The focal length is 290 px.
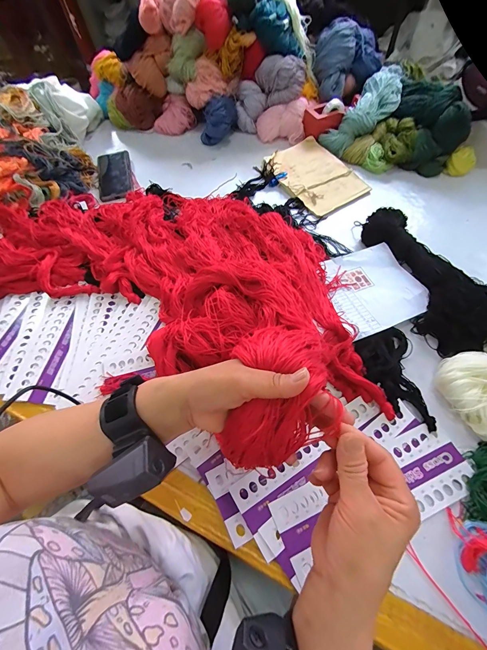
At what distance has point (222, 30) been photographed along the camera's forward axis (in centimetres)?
66.9

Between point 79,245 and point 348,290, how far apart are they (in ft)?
1.58

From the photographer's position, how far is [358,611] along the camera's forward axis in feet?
0.59

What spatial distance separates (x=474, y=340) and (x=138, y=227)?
56.5 cm

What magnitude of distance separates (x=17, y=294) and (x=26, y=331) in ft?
0.28

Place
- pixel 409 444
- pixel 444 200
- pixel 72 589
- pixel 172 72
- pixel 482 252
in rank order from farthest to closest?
pixel 172 72 → pixel 444 200 → pixel 482 252 → pixel 409 444 → pixel 72 589

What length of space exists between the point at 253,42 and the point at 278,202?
1.236 ft

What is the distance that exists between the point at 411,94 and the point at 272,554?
0.90 metres

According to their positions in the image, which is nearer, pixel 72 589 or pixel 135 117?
pixel 72 589

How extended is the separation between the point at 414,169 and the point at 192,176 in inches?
19.78

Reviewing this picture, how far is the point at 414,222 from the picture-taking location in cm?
56.0

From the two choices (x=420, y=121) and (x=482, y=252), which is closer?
(x=482, y=252)

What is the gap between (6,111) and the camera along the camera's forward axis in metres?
0.63

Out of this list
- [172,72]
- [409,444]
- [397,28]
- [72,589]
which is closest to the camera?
[72,589]

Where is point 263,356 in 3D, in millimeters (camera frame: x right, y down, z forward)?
(16, 26, 236)

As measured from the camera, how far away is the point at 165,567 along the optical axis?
0.30 metres

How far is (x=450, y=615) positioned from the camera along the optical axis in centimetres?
29.5

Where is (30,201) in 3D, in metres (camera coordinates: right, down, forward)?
(-0.432, -0.250, 0.595)

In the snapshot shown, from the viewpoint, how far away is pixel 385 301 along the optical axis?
46.7 cm

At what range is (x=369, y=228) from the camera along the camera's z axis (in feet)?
1.77

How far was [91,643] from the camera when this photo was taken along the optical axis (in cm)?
16.7

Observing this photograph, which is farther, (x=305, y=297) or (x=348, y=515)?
(x=305, y=297)

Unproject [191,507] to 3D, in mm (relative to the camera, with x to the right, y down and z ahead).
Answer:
(-63, 219, 353)
